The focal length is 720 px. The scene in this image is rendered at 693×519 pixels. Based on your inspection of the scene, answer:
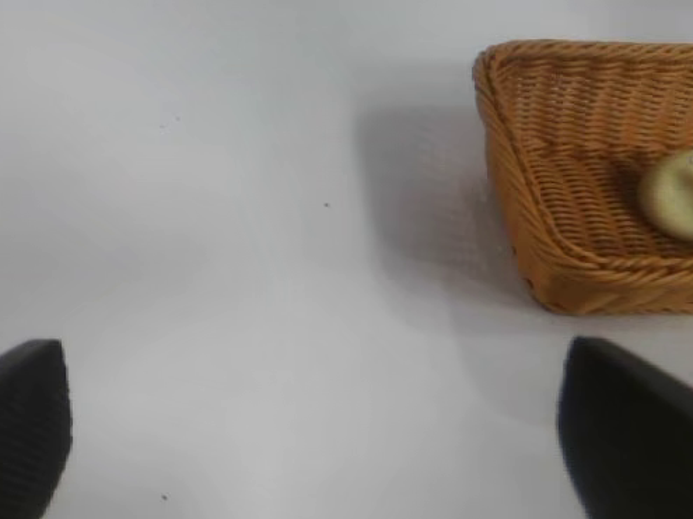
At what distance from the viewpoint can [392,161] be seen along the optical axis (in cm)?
51.4

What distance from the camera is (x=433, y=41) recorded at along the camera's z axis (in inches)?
23.85

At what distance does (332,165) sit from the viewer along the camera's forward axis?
0.505 metres

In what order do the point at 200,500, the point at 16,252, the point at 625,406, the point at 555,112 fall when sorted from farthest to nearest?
the point at 555,112 > the point at 16,252 > the point at 200,500 > the point at 625,406

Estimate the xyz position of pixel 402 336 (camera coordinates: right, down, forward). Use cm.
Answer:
(3.3, 4.5, 42.8)

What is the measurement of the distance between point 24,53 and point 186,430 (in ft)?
1.114

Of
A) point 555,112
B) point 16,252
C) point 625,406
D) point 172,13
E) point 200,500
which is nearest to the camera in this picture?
point 625,406

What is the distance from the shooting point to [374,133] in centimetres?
52.9

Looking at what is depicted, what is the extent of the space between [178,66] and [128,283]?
0.675 ft

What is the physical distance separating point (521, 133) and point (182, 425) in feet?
0.999

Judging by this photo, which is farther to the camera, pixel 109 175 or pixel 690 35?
pixel 690 35

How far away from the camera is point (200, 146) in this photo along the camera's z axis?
504 millimetres

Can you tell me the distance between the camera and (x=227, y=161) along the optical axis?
0.498 meters

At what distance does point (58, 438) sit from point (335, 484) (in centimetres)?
26.2

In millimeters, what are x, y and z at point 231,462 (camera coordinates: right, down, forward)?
(-58, 102, 365)

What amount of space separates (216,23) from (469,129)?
22.8 centimetres

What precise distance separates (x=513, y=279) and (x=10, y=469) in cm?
39.0

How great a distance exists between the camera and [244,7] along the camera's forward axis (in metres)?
0.609

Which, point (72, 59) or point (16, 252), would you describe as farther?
point (72, 59)

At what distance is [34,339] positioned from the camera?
0.398 metres

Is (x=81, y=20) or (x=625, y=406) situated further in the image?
(x=81, y=20)

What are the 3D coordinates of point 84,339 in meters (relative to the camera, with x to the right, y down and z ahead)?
(-0.146, 0.044, 0.401)

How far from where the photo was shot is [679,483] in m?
0.092
